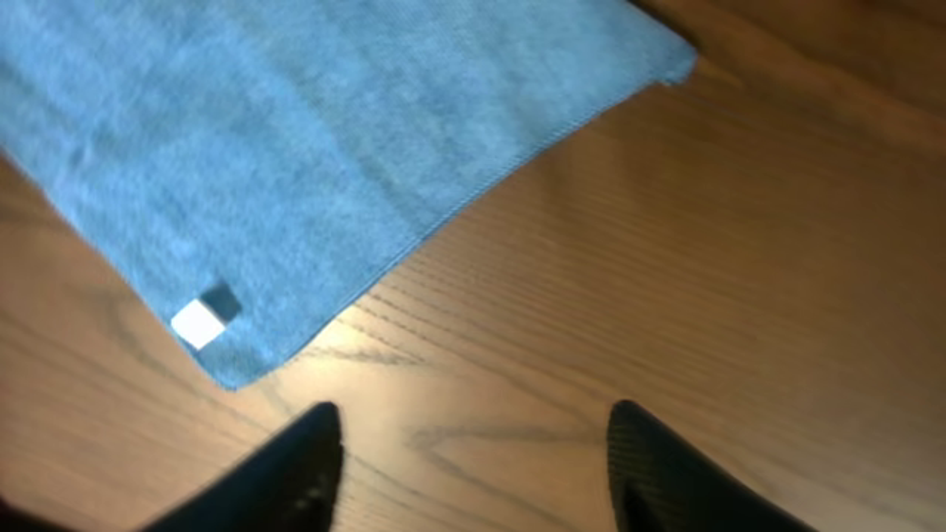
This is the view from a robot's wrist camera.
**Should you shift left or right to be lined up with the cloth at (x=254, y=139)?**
Left.

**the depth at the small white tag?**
0.255 metres.

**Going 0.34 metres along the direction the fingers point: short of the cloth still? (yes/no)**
No.

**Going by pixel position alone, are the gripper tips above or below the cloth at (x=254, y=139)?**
Below.

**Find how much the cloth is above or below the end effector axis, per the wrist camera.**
Up by 0.030 metres.

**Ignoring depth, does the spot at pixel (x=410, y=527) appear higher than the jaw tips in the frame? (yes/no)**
No.

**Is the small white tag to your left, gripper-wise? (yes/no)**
Yes.

